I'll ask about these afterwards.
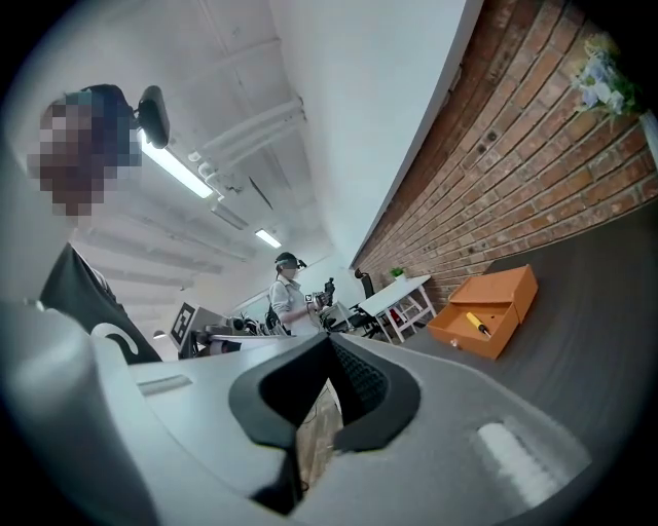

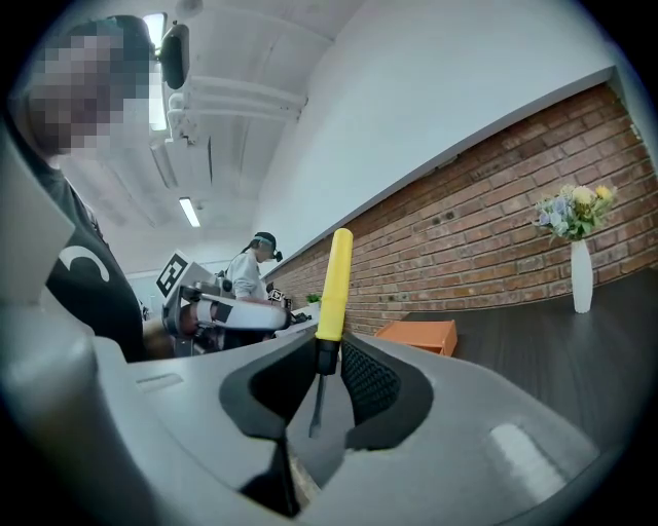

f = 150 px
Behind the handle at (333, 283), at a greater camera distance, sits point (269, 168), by 2.17 m.
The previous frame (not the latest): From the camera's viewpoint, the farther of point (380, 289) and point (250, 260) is point (250, 260).
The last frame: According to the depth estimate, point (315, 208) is 1.26 m from the camera.
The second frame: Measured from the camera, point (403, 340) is 0.42 m away.
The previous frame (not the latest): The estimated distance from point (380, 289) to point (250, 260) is 3.93 m.
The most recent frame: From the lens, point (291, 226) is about 1.71 m away.
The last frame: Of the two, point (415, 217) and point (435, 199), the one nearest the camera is point (435, 199).
